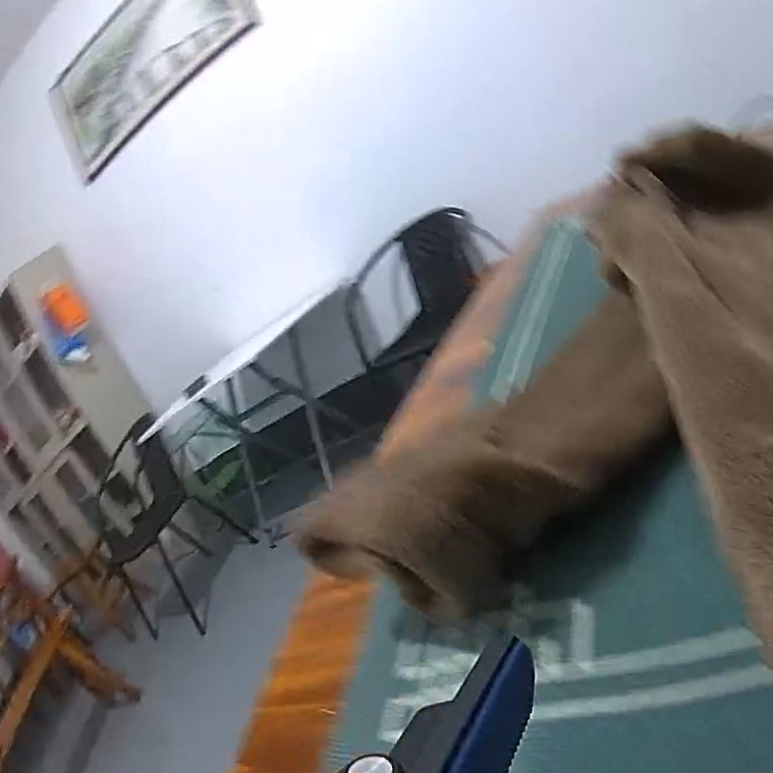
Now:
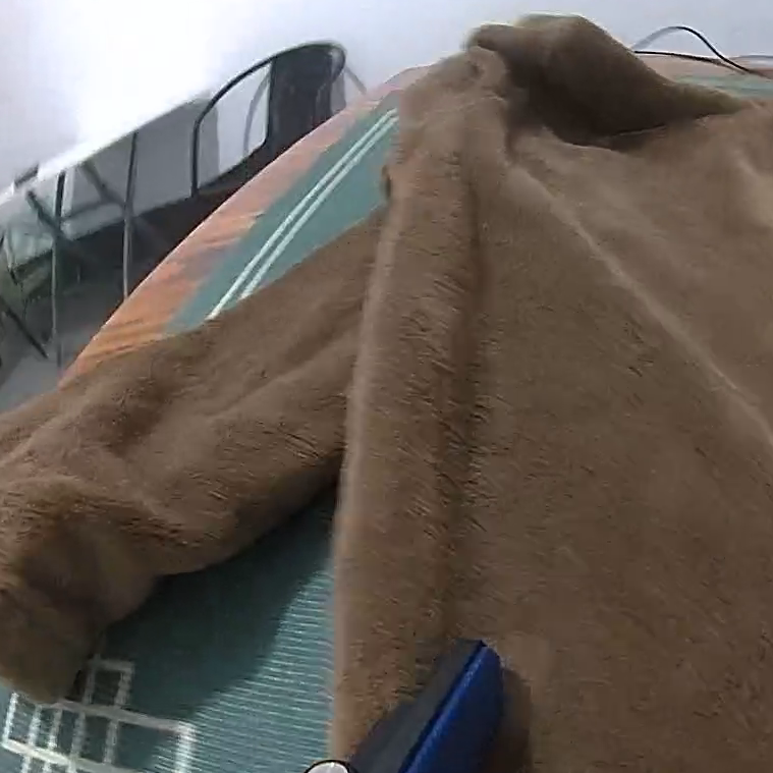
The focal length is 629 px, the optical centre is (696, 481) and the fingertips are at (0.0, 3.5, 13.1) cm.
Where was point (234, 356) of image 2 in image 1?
[540, 404]
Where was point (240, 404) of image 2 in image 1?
[570, 416]
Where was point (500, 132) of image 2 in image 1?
[677, 220]
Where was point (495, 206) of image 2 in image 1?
[709, 263]
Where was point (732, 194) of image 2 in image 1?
out of view
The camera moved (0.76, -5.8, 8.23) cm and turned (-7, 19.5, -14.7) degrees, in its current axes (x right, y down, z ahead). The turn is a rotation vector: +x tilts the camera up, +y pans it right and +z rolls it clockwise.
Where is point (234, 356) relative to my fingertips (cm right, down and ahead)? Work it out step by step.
Same point in image 1: (540, 404)
Lens distortion: too large to triangulate
Estimated depth ≈ 17.4 cm
Right of the camera ≈ -16.3 cm
Down from the camera ≈ -4.4 cm
From the fingertips = (right, down, depth) − fingertips = (-16.3, -4.4, 17.4) − (0.0, 3.5, 13.1) = (-16.3, -7.9, 4.3) cm
Between the fingers? no
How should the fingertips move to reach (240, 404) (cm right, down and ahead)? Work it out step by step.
Same point in image 1: (570, 416)
Lens distortion: too large to triangulate
Estimated depth ≈ 14.8 cm
Right of the camera ≈ -13.4 cm
Down from the camera ≈ -2.2 cm
From the fingertips = (right, down, depth) − fingertips = (-13.4, -2.2, 14.8) − (0.0, 3.5, 13.1) = (-13.4, -5.7, 1.7) cm
Between the fingers? no
